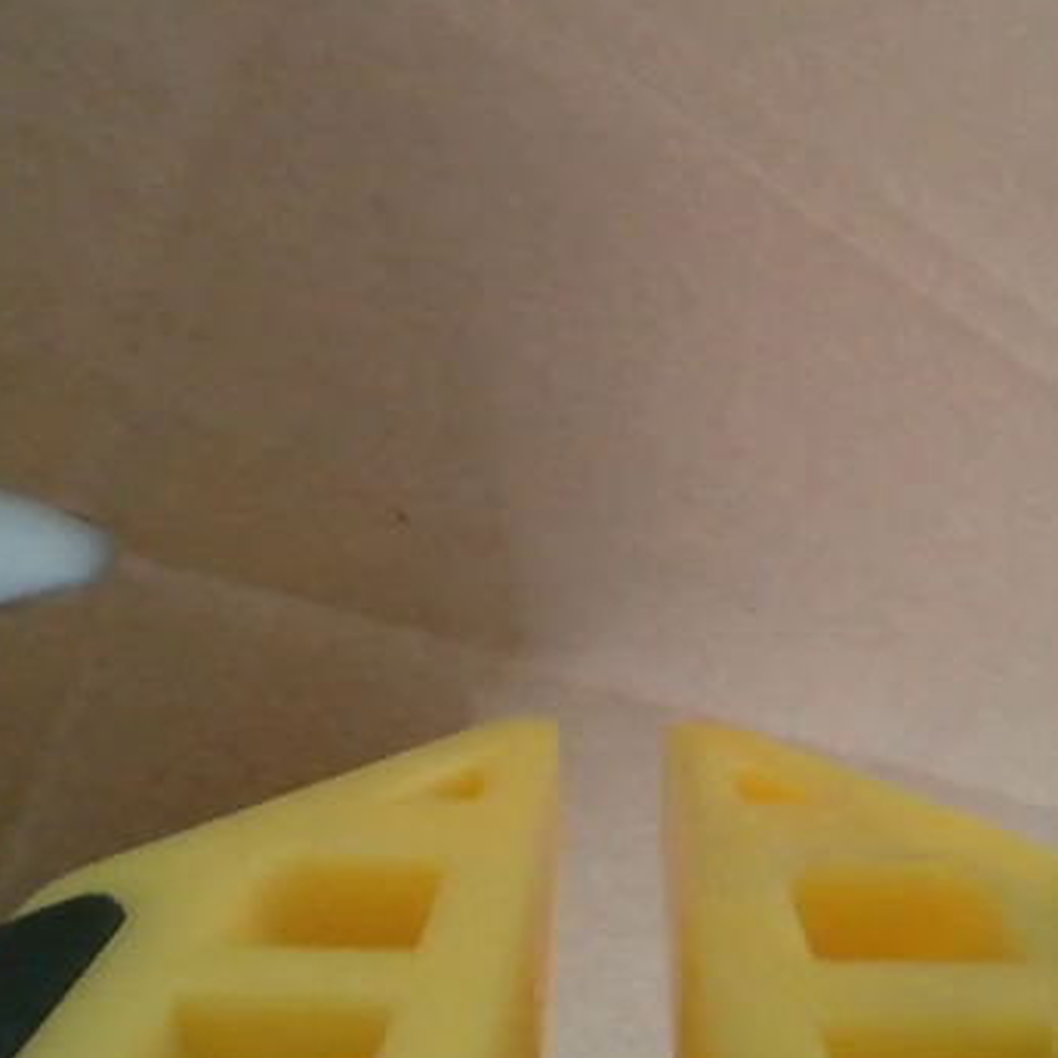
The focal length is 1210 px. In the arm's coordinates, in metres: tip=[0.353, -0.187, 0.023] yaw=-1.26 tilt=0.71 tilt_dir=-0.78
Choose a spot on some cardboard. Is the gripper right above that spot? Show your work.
Cardboard: at (865, 217)
Going straight down, the gripper lands at: (533, 724)
Error right in the image ≈ 0.038 m
Error up in the image ≈ 0.042 m
Image right, in the arm's axes = (cos(yaw), sin(yaw)) = (cos(-1.26), sin(-1.26)) = (0.306, -0.952)
Image up, in the arm's axes = (-sin(yaw), cos(yaw)) = (0.952, 0.306)
Move = error right × image right + error up × image up = 0.038 × (0.306, -0.952) + 0.042 × (0.952, 0.306) = (0.052, -0.023) m
New position = tip + move = (0.353, -0.187) + (0.052, -0.023) = (0.405, -0.210) m
Length of the move = √(0.052² + (-0.023)²) = 0.057 m
Lined up (within 0.02 m)? 0.057 ≥ 0.02, so no
